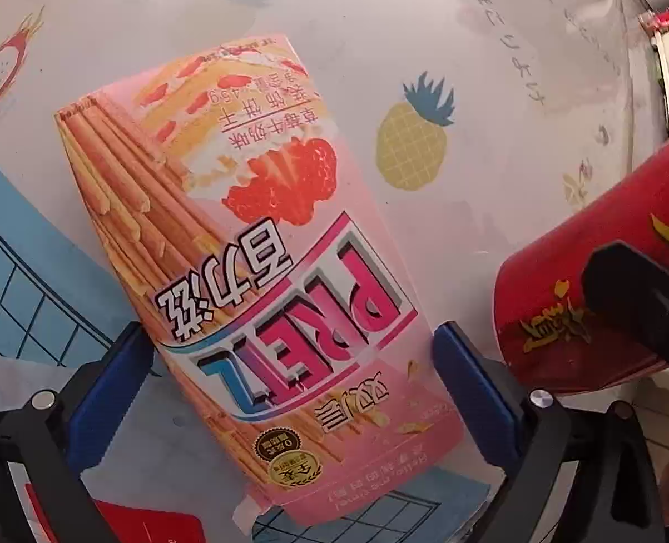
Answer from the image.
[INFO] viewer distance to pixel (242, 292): 9.5 cm
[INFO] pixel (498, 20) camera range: 13.0 cm
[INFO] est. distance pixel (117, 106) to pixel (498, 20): 18.1 cm
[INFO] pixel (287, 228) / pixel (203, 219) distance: 2.4 cm
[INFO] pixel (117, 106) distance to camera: 7.6 cm
